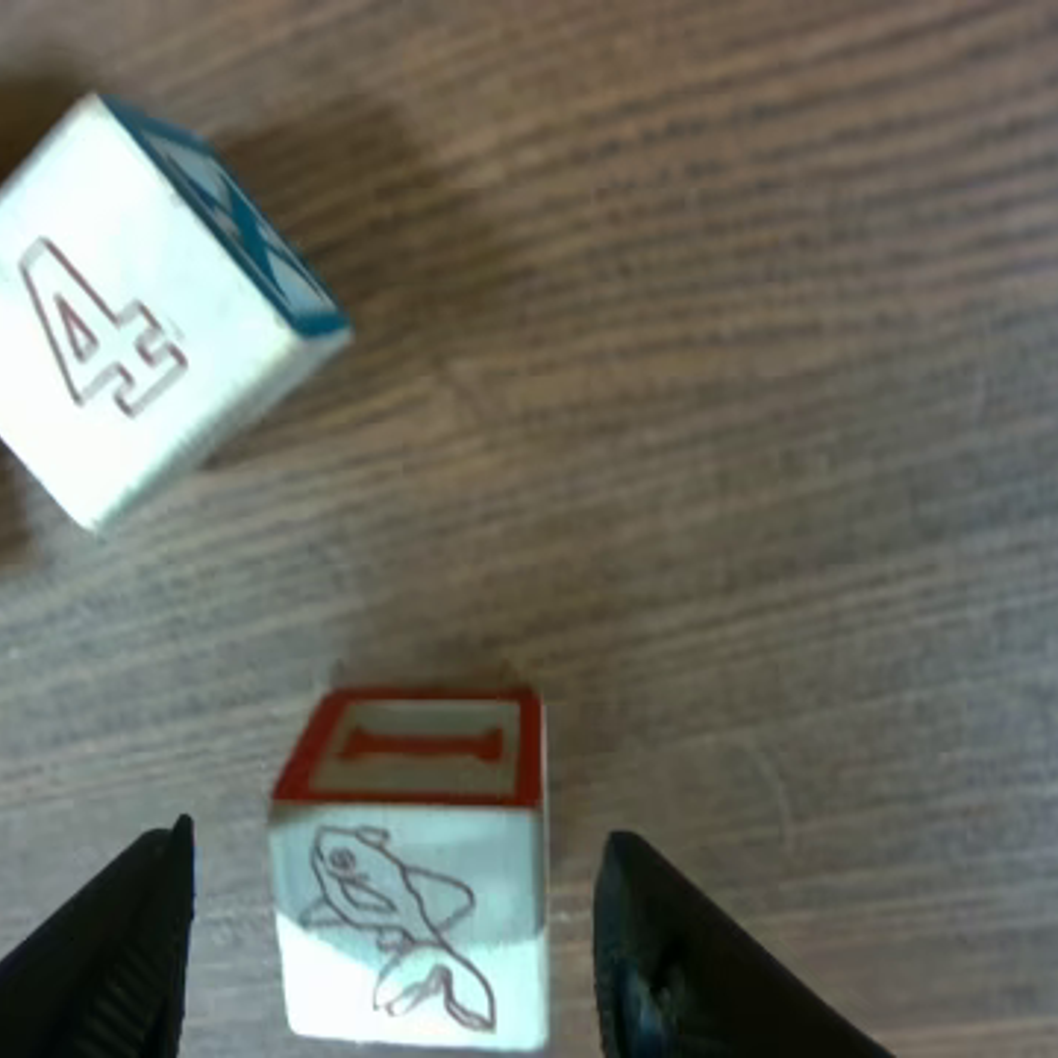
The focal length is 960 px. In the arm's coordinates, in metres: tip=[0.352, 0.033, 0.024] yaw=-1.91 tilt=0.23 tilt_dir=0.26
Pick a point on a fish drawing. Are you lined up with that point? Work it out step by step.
Fish drawing: pixel (380, 897)
Spot straight below the gripper: (397, 850)
Error right in the image: about -0.002 m
Error up in the image: about -0.006 m
Image right, in the arm's axes = (cos(yaw), sin(yaw)) = (cos(-1.91), sin(-1.91)) = (-0.333, -0.943)
Image up, in the arm's axes = (-sin(yaw), cos(yaw)) = (0.943, -0.333)
Move = error right * image right + error up * image up = -0.002 * (-0.333, -0.943) + (-0.006) * (0.943, -0.333) = (-0.005, 0.004) m
Goal = tip + move = (0.352, 0.033) + (-0.005, 0.004) = (0.347, 0.037) m
Length of the move = sqrt((-0.005)^2 + 0.004^2) = 0.006 m
Lined up (within 0.02 m)? 0.006 < 0.02, so yes
